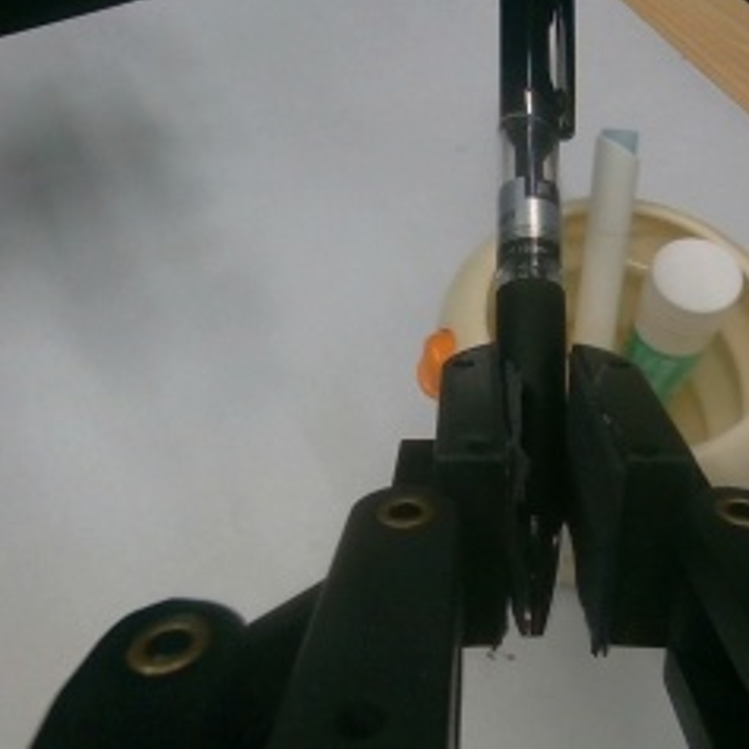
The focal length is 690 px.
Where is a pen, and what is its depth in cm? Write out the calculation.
Pixel: (519, 282)
Edge pixels: (499, 312), (565, 313)
Apparent size = sqrt((565 - 499)^2 + (313 - 312)^2) = 66 px
True size: about 1.1 cm
Depth = focal length * true size / apparent size = 690 * 1.1 / 66 = 11.5 cm
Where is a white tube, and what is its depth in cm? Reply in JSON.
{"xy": [614, 150], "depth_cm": 18.6}
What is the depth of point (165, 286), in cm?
30.6
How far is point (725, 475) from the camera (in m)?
0.168
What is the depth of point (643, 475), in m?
0.074
